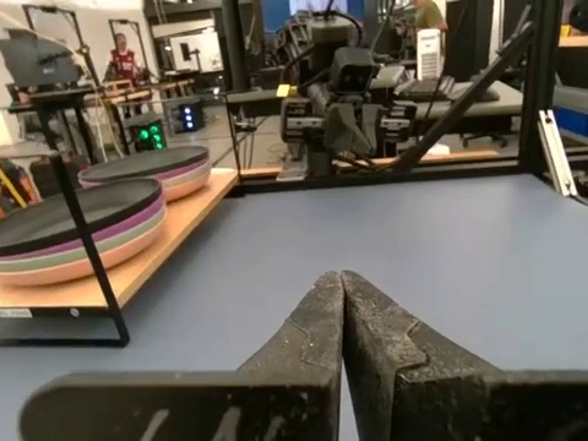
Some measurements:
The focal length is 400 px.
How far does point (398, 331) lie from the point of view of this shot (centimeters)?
Roughly 7.0 cm from the viewpoint.

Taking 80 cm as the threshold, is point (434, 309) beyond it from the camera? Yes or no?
No

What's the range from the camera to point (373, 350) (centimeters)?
I'd say 7.2 cm.

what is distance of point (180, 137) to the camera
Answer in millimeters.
Somewhere near 4369 mm.

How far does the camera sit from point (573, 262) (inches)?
Roughly 15.8 in.

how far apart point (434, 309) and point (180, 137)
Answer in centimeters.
They're about 434.3 cm apart.

